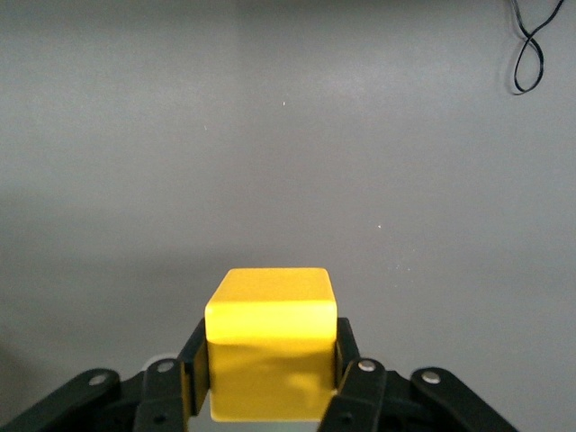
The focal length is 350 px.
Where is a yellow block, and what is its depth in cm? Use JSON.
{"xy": [271, 317], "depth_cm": 12.7}
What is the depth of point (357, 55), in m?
0.491
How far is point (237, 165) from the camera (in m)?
0.529
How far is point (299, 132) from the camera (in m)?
0.516
